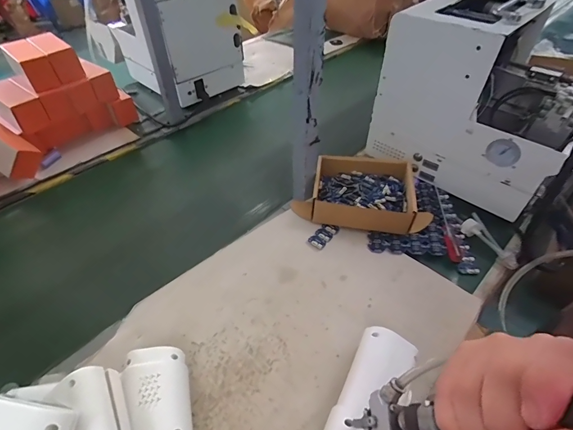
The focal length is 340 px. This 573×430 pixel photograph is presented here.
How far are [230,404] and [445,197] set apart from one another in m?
0.493

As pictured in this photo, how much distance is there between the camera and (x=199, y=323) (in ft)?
1.493

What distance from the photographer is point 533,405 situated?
159 millimetres

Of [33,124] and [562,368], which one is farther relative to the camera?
[33,124]

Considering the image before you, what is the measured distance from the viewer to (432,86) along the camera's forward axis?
55.9 cm

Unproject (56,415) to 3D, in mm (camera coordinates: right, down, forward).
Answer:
(-166, 146, 234)

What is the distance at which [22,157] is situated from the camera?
2.119 feet

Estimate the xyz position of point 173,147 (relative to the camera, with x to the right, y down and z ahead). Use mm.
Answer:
(-273, -161, 799)

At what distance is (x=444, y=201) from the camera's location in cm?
61.4

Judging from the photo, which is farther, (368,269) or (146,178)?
(146,178)

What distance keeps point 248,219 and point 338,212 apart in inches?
13.98

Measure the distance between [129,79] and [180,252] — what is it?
61.9cm

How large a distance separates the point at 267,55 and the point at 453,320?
1014 mm

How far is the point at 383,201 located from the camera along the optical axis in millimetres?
576

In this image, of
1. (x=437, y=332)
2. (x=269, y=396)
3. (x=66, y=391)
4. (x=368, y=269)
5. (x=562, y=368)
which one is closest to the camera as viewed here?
(x=562, y=368)

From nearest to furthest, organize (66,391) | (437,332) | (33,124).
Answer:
(66,391), (437,332), (33,124)

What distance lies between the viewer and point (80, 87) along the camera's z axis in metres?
0.745

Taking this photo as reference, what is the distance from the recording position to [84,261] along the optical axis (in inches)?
31.12

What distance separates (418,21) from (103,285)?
850 mm

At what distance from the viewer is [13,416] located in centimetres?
22.0

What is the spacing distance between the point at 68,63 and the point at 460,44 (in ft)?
2.547

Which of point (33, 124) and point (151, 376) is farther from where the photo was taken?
point (33, 124)

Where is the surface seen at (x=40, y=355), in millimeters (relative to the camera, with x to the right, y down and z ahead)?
(-555, 317, 729)
